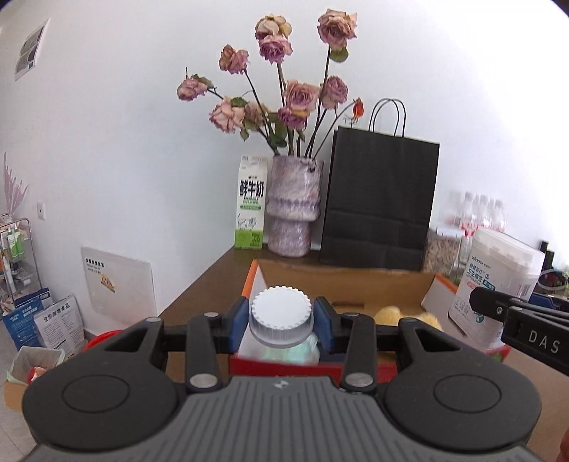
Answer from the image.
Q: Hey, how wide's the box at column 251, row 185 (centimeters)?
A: It measures about 6.8 centimeters.
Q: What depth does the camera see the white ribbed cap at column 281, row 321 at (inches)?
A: 5.4 inches from the camera.
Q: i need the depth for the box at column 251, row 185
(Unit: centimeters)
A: It's roughly 63.8 centimeters from the lens.
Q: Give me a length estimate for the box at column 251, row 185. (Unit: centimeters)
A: 23.1 centimeters or so.
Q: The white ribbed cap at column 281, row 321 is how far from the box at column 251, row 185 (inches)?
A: Around 21.1 inches, point to point.
